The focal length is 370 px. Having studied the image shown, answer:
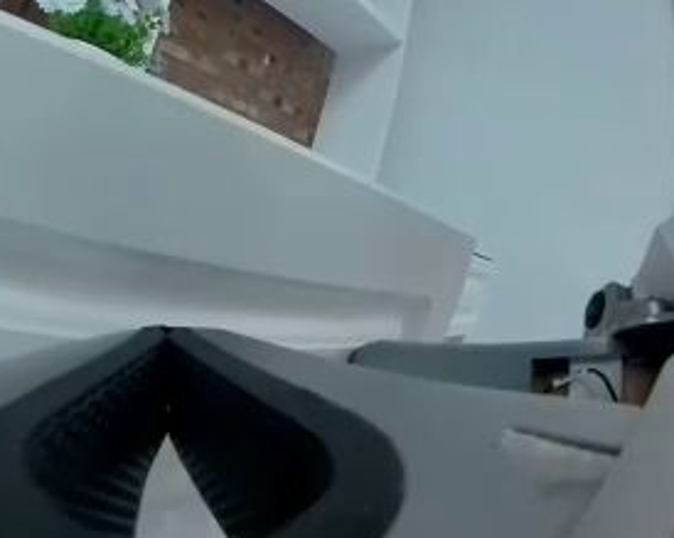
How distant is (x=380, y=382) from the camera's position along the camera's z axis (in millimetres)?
90

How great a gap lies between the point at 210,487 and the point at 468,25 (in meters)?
1.545

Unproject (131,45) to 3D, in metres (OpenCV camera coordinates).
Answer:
(-0.234, -0.269, 0.347)

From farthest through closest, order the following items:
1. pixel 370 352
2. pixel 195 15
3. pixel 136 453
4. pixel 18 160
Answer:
1. pixel 195 15
2. pixel 370 352
3. pixel 136 453
4. pixel 18 160

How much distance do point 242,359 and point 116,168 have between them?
63mm

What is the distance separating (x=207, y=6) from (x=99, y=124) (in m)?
0.989

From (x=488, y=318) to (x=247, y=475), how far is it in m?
1.213

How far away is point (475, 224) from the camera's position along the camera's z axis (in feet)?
4.078

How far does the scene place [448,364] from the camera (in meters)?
0.157

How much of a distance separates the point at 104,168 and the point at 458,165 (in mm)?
1313

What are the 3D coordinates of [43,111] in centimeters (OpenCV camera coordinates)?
(-7.4, -3.8, 6.9)

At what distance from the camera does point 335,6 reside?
0.837 m

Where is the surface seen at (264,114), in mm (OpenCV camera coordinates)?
(-198, -465, 1068)

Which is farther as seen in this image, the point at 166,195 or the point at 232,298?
the point at 232,298

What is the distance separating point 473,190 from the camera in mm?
1250

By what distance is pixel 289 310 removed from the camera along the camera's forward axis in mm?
165

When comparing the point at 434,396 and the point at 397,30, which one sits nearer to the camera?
the point at 434,396

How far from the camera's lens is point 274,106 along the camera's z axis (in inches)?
42.92

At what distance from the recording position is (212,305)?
0.136m

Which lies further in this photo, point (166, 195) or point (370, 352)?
point (370, 352)

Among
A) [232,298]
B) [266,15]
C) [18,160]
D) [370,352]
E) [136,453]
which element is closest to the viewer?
[18,160]

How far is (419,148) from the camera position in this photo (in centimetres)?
135.0

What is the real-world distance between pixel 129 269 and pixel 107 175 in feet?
0.109
